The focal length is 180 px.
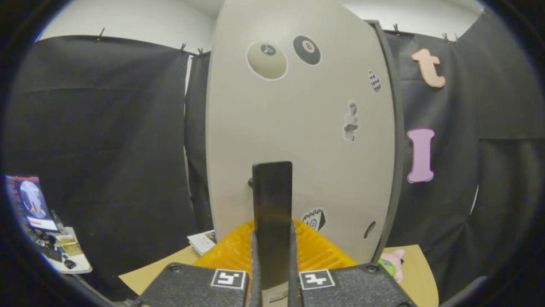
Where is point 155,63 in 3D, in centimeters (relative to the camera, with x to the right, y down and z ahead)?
(-74.7, -64.1, 85.2)

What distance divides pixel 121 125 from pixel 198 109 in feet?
1.68

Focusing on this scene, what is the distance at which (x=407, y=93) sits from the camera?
712 mm

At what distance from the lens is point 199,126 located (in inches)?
42.07

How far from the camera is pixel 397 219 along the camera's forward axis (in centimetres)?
77.3

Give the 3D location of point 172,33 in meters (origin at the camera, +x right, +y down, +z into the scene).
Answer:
(-0.965, -1.300, 1.181)

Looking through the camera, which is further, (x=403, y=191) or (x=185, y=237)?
(x=185, y=237)

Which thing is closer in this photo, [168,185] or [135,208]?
[135,208]

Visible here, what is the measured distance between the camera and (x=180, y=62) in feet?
3.29

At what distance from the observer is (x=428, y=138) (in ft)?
2.22

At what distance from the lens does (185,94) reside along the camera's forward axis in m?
1.08

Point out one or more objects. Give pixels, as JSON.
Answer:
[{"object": "tan worktop", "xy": [419, 278]}, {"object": "tall pale door", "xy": [302, 128]}, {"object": "black ball", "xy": [306, 50]}, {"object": "flat black handle", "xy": [273, 214]}, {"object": "white stand", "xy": [79, 264]}, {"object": "small checked sticker", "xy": [375, 81]}]

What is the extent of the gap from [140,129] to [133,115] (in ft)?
0.34

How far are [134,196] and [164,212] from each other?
0.728 feet

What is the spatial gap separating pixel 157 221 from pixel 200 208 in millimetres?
315

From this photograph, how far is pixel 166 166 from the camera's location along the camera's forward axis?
0.98m

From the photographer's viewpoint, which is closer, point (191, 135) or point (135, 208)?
point (135, 208)

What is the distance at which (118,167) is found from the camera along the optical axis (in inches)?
29.31
